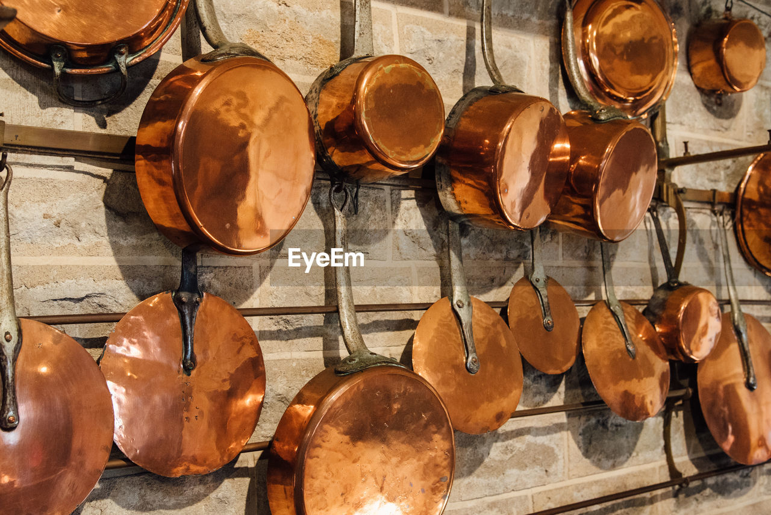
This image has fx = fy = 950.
(1) Work out how much farther the small copper pot at (x=726, y=55) lies from the camera than the point at (x=218, y=147) does. Measure in meters. Number only.
Solution: 0.51
(2) Which is nearer to the camera, would you say: the long metal handle at (x=736, y=308) or the point at (x=117, y=209)?
Solution: point at (x=117, y=209)
(3) camera to the dark metal handle at (x=615, y=303) distance pls
Measure in meters. Number only.
Solution: 1.45
(4) Is distance camera to the copper cookware at (x=624, y=355) smaller than 0.6 m?
Solution: No
